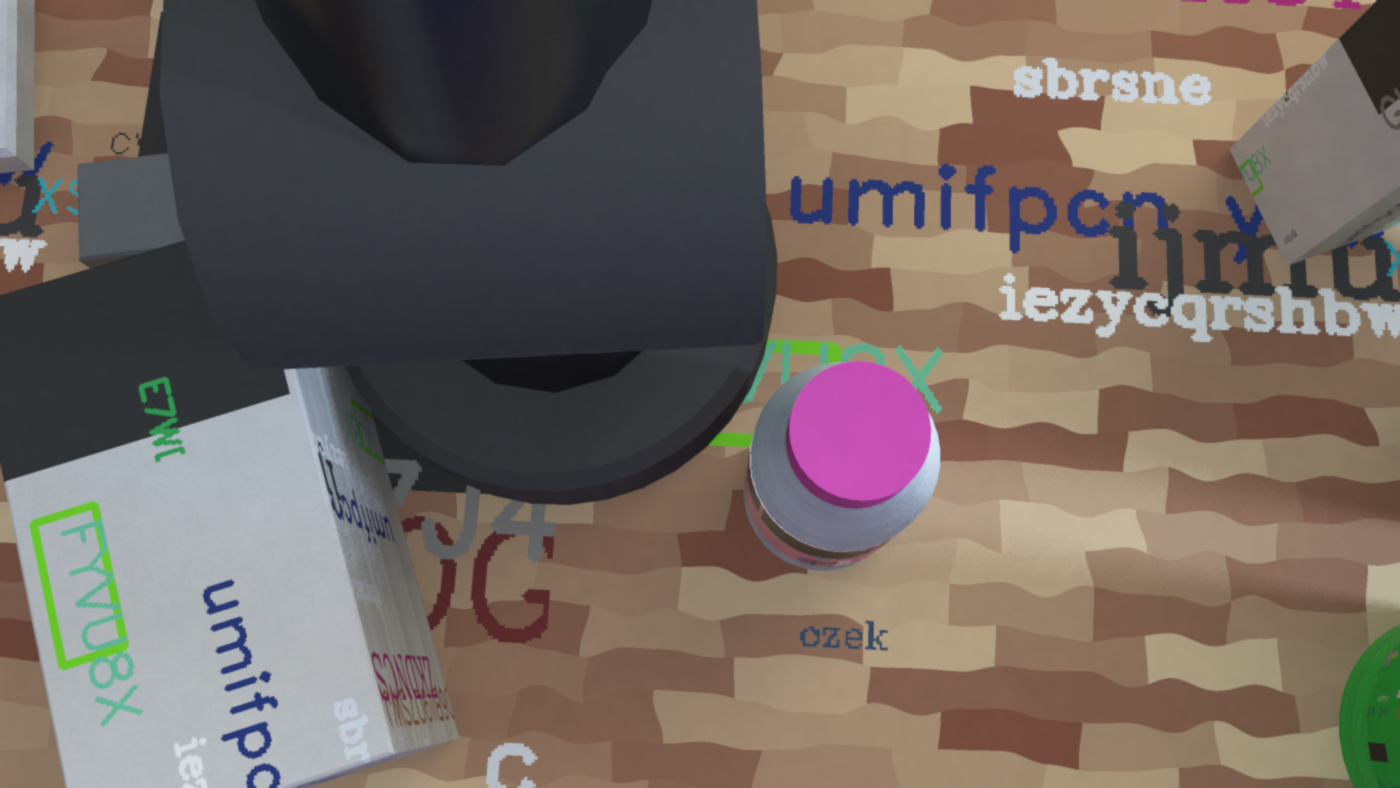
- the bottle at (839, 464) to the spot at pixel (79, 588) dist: 16.8 centimetres.
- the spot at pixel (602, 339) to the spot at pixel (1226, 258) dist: 21.8 centimetres.
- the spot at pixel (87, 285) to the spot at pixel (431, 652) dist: 12.6 centimetres.
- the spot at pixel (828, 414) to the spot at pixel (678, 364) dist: 7.0 centimetres.
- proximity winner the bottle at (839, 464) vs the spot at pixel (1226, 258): The bottle at (839, 464).
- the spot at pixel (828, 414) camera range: 26.8 centimetres.
